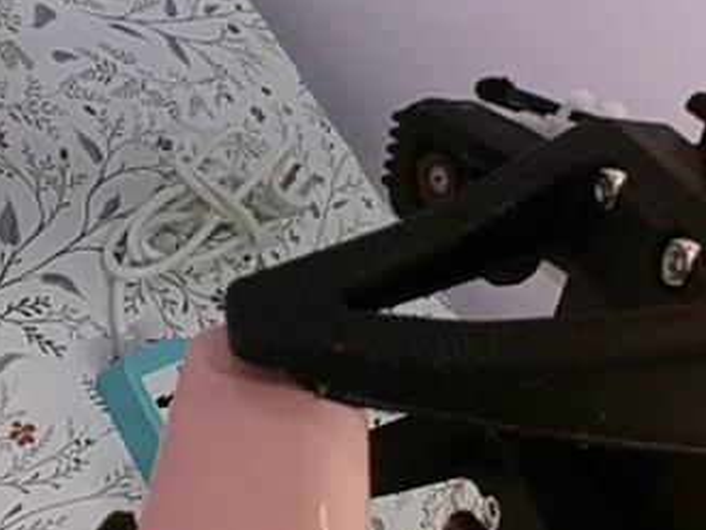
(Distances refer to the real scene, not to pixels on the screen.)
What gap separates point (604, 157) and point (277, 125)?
548 mm

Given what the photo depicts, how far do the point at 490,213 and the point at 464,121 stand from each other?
0.278 feet

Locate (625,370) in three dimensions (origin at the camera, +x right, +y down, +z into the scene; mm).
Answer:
(33, 13, 84)

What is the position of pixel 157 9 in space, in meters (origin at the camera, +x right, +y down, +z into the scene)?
(-0.168, -0.220, 0.589)

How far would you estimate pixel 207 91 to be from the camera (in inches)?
23.10

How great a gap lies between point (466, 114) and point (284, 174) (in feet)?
1.117

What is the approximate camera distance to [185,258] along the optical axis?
18.64 inches

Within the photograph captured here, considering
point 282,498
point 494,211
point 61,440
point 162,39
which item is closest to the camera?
point 282,498

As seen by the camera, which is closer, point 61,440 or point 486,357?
point 486,357

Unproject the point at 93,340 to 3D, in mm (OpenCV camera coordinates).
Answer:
(-146, 45, 396)

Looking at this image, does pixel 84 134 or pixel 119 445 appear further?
pixel 84 134

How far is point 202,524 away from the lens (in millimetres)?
78

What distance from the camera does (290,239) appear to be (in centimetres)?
57.4

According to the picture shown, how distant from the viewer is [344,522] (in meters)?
0.083

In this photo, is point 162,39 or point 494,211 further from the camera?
point 162,39

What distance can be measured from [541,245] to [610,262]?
0.012 metres

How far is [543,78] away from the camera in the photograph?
0.661m

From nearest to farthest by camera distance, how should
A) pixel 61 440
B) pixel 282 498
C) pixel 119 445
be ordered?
pixel 282 498 < pixel 61 440 < pixel 119 445

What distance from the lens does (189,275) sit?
47.5 centimetres

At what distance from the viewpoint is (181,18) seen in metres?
0.609

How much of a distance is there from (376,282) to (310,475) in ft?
0.093

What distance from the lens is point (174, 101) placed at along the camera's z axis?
21.60 inches

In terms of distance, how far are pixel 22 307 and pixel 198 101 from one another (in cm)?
26.2
